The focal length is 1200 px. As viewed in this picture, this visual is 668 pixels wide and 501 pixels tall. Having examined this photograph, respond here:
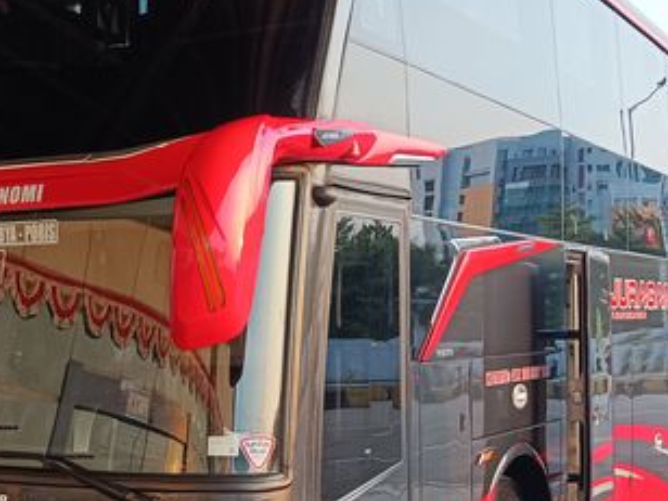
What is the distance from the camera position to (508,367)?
20.3 feet

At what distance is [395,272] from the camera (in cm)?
503

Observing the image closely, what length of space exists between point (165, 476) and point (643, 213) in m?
5.52

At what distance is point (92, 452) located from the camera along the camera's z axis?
4.27 meters

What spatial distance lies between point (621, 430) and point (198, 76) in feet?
14.4

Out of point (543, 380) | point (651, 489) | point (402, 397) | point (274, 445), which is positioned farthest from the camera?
point (651, 489)

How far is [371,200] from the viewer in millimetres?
4876

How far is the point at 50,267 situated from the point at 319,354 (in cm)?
107

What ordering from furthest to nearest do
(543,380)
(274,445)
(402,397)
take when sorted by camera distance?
(543,380), (402,397), (274,445)

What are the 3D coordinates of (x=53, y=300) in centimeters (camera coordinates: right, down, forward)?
(-106, 19, 445)

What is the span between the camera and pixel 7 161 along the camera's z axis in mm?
4739

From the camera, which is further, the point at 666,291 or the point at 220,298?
the point at 666,291

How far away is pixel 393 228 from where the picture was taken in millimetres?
5050

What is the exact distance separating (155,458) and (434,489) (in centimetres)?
154

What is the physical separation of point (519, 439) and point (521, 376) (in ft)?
1.08

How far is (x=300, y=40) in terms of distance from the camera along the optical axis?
464 centimetres

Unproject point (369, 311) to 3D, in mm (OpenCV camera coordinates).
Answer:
(141, 245, 4830)

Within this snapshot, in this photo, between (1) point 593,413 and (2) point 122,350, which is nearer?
(2) point 122,350

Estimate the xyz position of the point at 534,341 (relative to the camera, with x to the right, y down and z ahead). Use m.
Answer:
(1.08, 0.50, 6.59)

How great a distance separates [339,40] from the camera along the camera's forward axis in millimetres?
4687

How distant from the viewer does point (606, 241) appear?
785cm

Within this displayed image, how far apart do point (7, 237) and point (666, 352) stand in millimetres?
5882

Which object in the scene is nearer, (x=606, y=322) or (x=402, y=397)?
(x=402, y=397)
